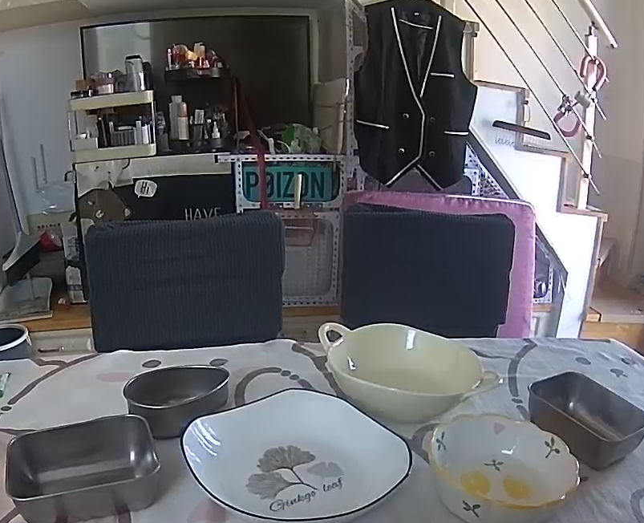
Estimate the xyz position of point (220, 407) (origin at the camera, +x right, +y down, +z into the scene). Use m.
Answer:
(-0.109, 0.157, 0.630)

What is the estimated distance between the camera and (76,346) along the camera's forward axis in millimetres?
2190

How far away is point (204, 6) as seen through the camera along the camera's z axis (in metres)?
2.330

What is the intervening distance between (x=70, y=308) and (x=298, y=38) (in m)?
1.535

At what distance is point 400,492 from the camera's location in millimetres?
521

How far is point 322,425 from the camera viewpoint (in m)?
0.605

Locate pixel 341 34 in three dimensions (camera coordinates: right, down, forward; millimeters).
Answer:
(102, -888, 2224)

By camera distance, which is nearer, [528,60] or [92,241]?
[92,241]

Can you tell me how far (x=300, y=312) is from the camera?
240.4cm

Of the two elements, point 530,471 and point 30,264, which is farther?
point 30,264

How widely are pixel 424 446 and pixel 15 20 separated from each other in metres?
2.257

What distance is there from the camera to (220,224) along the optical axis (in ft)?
3.747

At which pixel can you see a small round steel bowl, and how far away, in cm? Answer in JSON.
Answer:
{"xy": [176, 391], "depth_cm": 63.7}

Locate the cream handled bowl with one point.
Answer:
(407, 373)

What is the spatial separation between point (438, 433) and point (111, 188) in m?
1.932

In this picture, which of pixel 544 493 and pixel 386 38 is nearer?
pixel 544 493

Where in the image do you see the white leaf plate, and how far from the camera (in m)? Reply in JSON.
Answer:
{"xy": [297, 457], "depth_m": 0.563}

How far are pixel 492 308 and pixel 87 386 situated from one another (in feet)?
3.081

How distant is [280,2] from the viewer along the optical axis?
2.310 m

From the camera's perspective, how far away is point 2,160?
235.5cm
